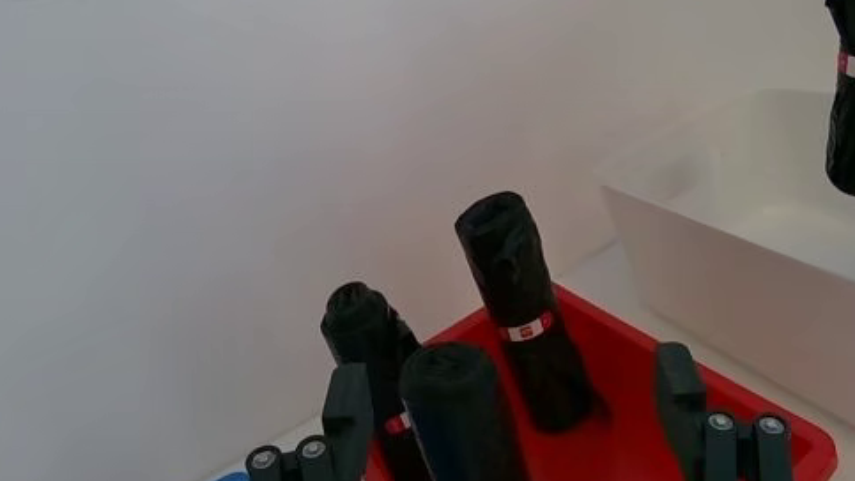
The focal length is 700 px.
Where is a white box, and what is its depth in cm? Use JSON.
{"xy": [772, 264], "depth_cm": 38.2}
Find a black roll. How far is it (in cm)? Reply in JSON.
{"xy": [498, 232], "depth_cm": 39.5}
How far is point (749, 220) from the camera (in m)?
0.61
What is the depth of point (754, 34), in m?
0.71
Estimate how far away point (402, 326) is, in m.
0.37
